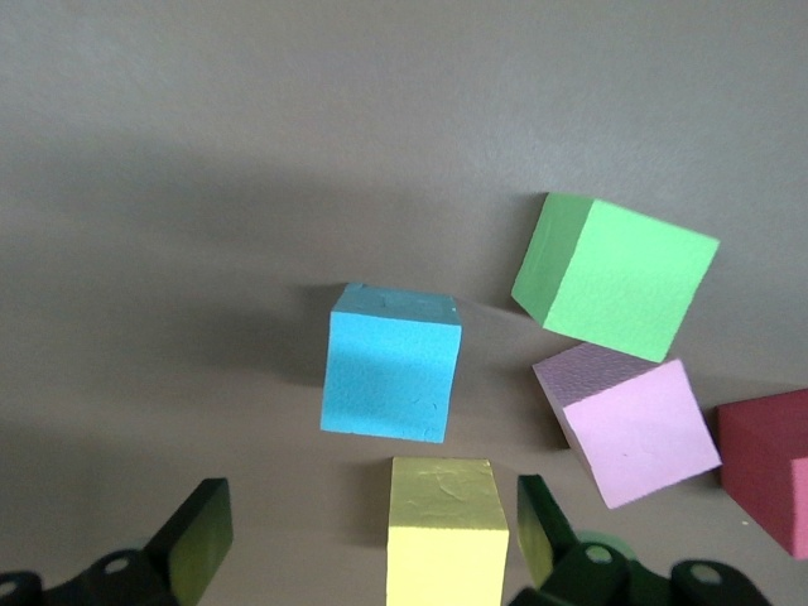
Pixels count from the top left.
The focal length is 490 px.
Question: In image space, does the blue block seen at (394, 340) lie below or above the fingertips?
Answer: above

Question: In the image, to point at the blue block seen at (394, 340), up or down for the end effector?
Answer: up

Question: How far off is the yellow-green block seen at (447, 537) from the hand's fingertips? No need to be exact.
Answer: approximately 101 mm

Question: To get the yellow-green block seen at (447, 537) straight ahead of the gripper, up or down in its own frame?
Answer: down

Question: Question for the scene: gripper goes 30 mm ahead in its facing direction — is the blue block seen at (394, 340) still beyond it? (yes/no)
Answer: yes

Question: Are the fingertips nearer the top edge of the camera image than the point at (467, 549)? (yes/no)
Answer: yes

